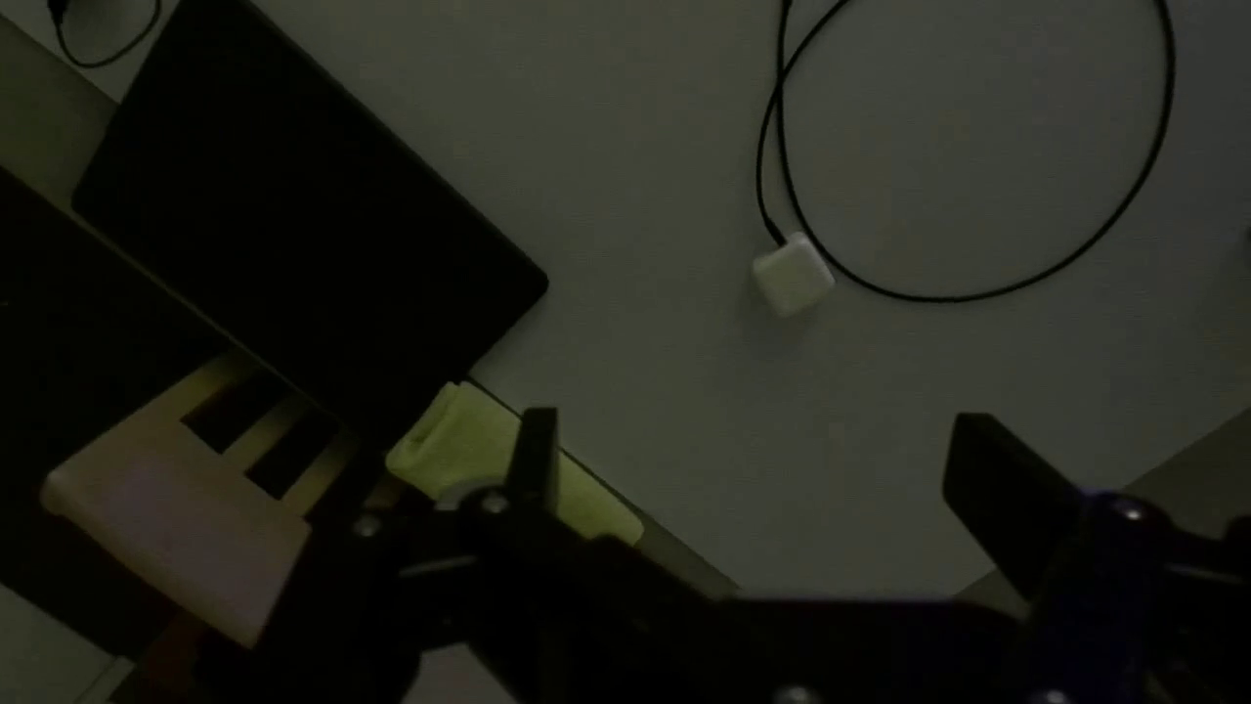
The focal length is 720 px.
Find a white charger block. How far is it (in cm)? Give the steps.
Location: (793, 272)
Edge pixels: (764, 295), (820, 257)
Apparent size = sqrt((820 - 764)**2 + (295 - 257)**2) = 68 px
True size ~ 4.5 cm
Distance from the camera = focal length * true size / apparent size = 720 * 4.5 / 68 = 47.6 cm
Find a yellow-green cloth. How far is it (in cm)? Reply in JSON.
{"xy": [453, 448], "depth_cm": 54.6}
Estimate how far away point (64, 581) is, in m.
0.717
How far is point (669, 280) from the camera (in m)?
0.536
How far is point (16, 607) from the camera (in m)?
0.735
